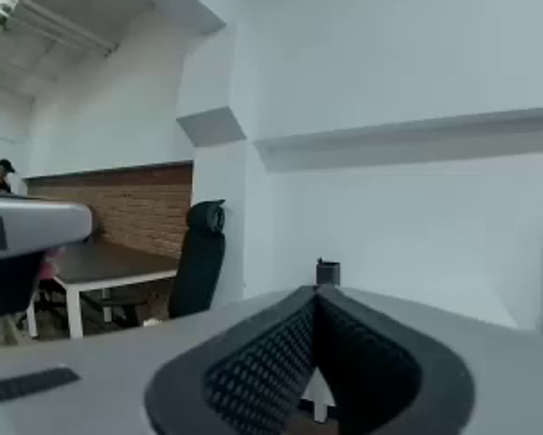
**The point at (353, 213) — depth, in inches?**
49.9in.

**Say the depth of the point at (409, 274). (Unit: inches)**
44.5in.

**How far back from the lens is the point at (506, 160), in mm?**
879mm.

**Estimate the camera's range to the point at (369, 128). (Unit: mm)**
1090mm.

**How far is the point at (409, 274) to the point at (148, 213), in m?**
1.949m.

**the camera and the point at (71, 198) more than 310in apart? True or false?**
False.

